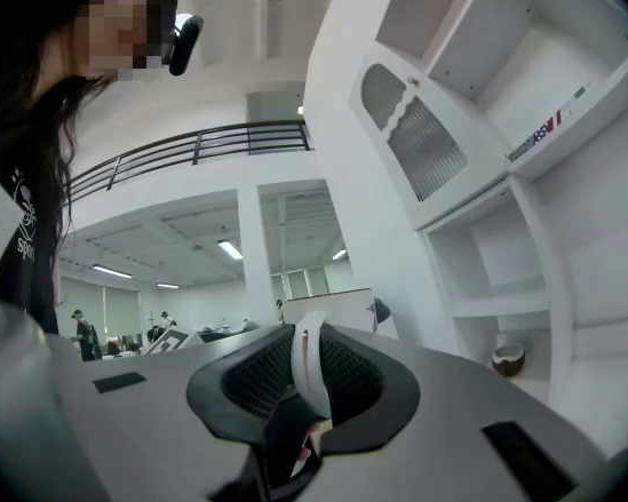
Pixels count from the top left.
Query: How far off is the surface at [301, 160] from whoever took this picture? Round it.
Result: 1.9 metres
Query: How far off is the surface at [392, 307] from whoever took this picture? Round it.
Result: 1.1 metres
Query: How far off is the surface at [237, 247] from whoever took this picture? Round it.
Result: 3.6 metres
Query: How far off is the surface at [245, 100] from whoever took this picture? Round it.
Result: 2.6 metres
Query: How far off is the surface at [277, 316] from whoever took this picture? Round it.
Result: 1.4 metres
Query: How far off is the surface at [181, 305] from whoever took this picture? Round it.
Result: 5.7 metres
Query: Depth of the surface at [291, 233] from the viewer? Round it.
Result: 3.7 metres
